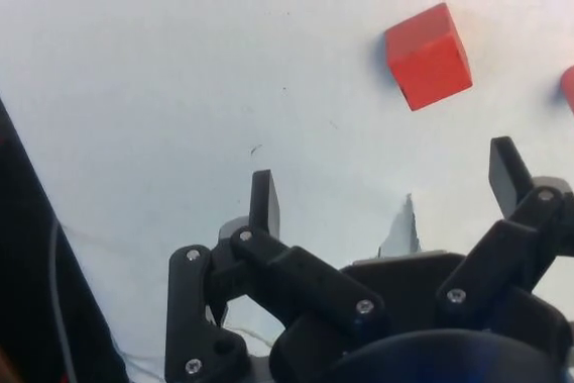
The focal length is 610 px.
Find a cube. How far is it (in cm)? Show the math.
Position in the image: (428, 69)
Edge pixels: (409, 18), (443, 98)
Size in pixels = √((443 - 409)² + (98 - 18)²) = 87 px
Physical size ≈ 6.6 cm
Depth = focal length × physical size / size in pixels = 610 × 6.6 / 87 = 46.3 cm
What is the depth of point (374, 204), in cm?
61.7
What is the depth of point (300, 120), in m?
0.551
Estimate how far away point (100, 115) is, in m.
0.561
